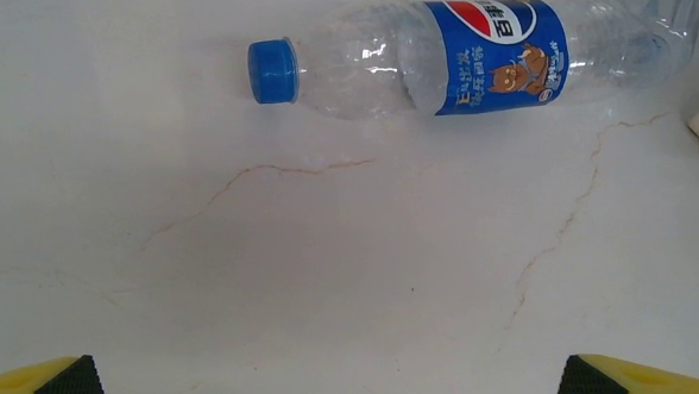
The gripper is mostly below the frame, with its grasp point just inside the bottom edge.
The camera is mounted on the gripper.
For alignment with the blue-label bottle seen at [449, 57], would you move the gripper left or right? Right
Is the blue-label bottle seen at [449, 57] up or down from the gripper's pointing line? Up
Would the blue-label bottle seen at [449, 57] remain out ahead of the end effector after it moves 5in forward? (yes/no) Yes
